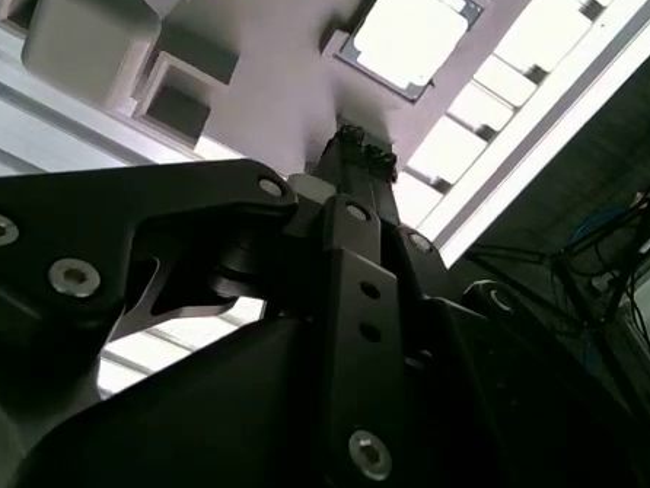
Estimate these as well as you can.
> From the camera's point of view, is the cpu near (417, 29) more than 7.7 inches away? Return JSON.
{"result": true}
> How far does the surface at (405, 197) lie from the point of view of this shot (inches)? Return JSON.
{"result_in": 13.6}
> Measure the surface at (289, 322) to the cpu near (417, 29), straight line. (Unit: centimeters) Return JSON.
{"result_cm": 21.5}
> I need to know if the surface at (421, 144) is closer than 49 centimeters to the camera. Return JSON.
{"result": true}
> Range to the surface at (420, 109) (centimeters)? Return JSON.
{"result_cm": 30.7}
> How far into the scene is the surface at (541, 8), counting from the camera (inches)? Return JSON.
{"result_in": 11.1}
